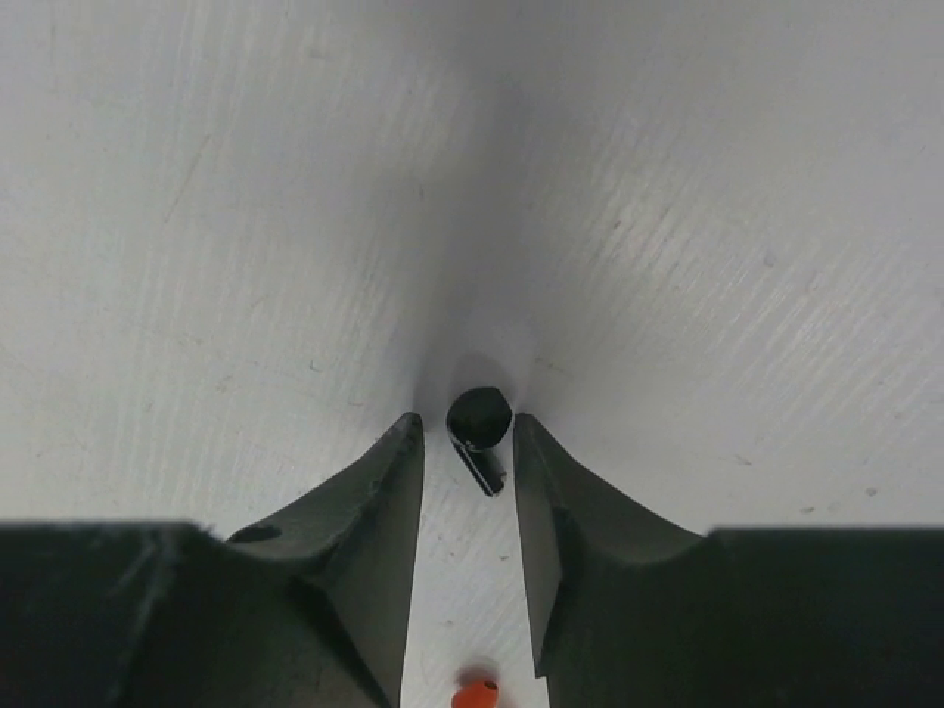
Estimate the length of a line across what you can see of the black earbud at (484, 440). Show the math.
Actual span ≈ 1.5 cm
Opposite edges: (459, 454), (507, 429)
Apparent span = √((507 − 459)² + (454 − 429)²) = 54 px
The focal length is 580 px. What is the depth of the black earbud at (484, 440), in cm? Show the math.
Depth = focal length × actual span / apparent span = 580 × 1.5 / 54 = 16.1 cm
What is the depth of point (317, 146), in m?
0.124
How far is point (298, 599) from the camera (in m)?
0.049
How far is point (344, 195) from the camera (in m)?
0.129
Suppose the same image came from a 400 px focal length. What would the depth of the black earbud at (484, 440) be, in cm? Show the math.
Depth = focal length × actual span / apparent span = 400 × 1.5 / 54 = 11.1 cm
